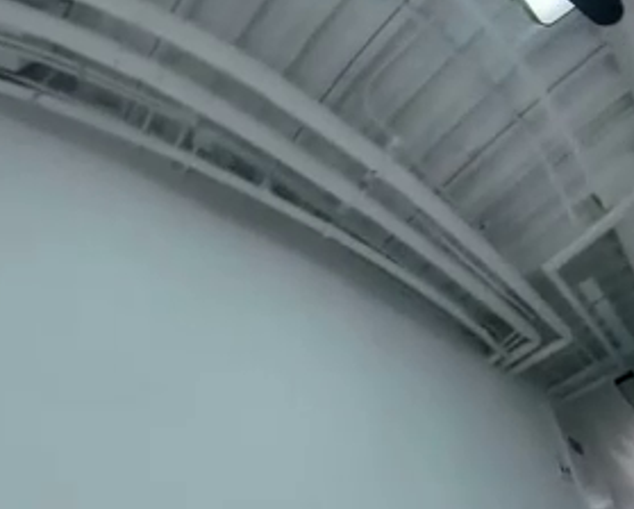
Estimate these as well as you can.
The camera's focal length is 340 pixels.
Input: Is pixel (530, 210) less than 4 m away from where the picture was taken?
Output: Yes
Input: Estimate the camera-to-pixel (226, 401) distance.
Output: About 0.81 m
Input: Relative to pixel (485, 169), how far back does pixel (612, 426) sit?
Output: About 1.32 m
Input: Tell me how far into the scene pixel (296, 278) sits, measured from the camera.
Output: About 1.42 m
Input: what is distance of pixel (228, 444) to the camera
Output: About 0.72 m
